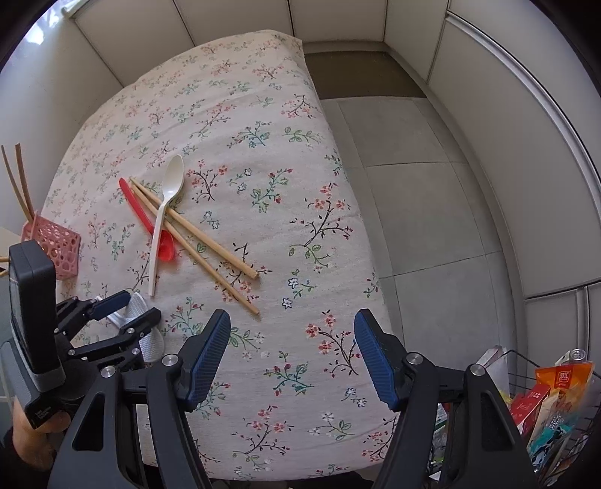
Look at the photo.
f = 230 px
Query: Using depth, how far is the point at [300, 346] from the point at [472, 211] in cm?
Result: 63.2
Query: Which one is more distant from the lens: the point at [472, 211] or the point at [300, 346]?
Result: point at [472, 211]
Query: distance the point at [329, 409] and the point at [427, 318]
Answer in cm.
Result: 41.1
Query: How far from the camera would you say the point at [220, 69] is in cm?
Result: 30.2
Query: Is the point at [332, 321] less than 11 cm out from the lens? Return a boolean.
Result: false
